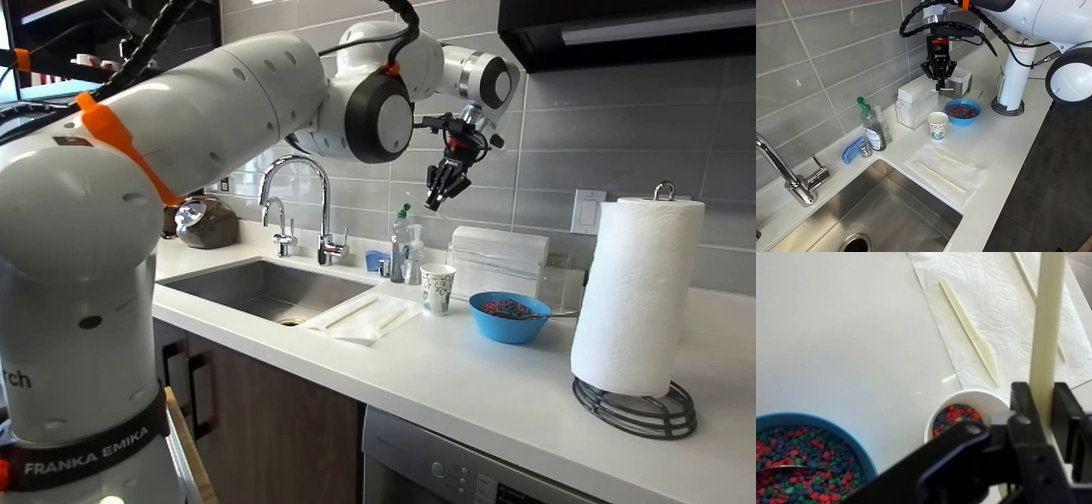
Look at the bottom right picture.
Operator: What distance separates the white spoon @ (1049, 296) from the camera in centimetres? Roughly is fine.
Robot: 14 centimeters
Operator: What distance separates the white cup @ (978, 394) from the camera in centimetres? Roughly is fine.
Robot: 33 centimeters
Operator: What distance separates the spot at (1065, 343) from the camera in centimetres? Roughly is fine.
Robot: 44 centimeters
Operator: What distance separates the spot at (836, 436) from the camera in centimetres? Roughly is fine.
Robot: 38 centimeters
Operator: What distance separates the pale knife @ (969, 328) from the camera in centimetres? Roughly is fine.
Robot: 43 centimeters
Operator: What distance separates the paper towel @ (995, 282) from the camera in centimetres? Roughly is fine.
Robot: 44 centimeters
